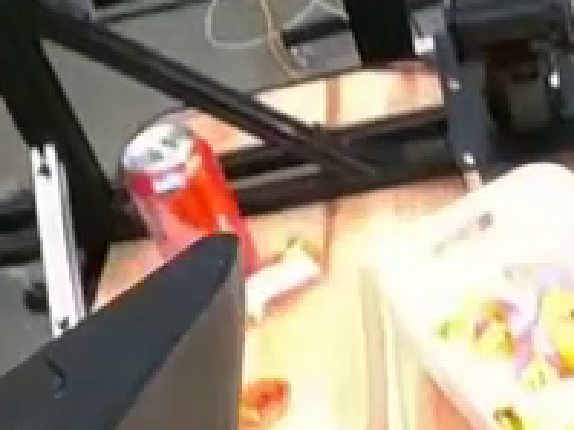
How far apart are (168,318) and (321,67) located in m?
2.482

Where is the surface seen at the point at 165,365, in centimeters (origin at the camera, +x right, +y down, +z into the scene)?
(-0.9, 1.1, 7.6)

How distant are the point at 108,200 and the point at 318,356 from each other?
0.241m

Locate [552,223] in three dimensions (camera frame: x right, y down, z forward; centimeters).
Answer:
(17.1, 0.5, 59.7)

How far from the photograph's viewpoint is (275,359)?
65.0 cm

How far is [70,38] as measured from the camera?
0.677m

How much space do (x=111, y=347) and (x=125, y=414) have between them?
11 millimetres

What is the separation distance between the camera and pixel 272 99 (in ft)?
2.977

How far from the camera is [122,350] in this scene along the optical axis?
77 mm

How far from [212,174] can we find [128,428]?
597 mm

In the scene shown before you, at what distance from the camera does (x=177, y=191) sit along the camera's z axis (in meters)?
0.647

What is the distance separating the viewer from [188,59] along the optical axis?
9.294ft

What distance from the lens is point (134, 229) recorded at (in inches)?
31.23

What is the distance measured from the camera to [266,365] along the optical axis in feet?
2.125

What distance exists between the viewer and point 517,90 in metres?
0.695

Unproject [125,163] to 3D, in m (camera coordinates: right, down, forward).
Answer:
(-0.110, -0.037, 0.655)
